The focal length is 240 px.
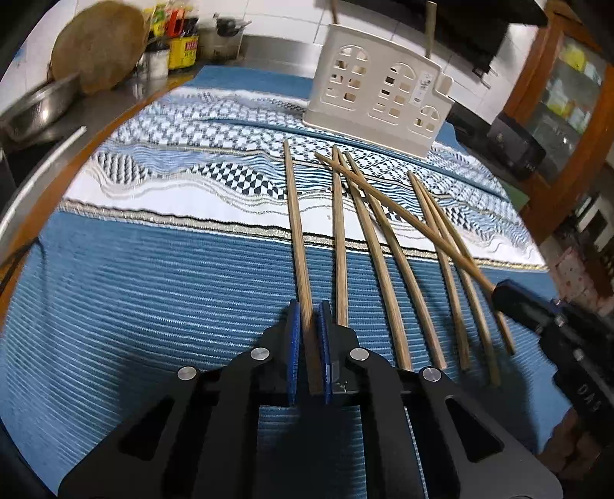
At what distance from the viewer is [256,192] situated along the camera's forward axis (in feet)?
0.59

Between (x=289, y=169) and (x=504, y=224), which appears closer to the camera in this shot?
(x=289, y=169)

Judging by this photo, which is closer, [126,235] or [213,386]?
[213,386]

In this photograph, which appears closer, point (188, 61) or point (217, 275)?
point (217, 275)

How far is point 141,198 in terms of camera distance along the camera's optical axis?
148 mm

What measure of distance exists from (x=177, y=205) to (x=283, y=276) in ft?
0.32

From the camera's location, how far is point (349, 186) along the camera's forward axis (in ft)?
0.71

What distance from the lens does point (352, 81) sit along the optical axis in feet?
0.75

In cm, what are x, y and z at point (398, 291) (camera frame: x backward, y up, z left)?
(-15.5, -3.0, -6.2)

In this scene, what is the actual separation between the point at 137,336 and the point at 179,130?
222 millimetres

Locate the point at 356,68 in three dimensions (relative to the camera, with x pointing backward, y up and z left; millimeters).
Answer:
(-215, 210, -55)

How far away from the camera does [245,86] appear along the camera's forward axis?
1.184 feet

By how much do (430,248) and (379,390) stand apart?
164mm

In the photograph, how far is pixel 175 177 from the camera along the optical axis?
0.559ft

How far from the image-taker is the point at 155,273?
11.9 cm

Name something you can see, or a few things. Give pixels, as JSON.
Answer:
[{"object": "wooden cabinet", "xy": [560, 88]}]

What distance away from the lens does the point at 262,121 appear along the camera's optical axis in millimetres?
260

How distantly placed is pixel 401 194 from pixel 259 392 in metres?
0.23
